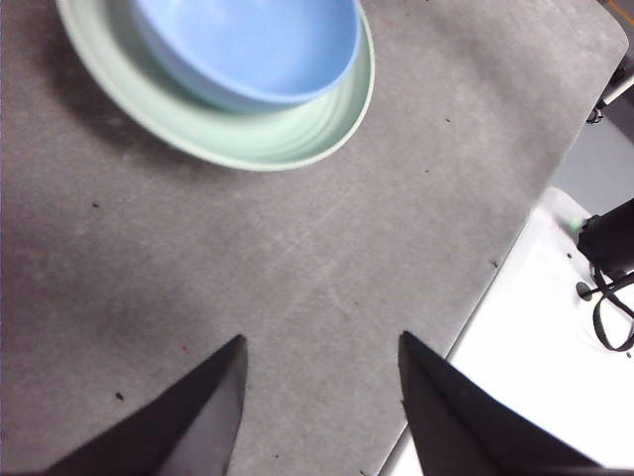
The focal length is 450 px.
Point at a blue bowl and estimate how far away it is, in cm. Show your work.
Position in the image: (248, 55)
Edges: (154, 56), (355, 56)
Span in the image = 355 − 154 = 201 px
Actual span ≈ 14.4 cm
Distance from the camera = focal length × actual span ÷ span in the image = 450 × 14.4 ÷ 201 = 32.2 cm
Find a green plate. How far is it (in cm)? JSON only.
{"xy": [291, 138], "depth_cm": 35.9}
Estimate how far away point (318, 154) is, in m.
0.33
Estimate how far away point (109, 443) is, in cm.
7.3
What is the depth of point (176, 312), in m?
0.29
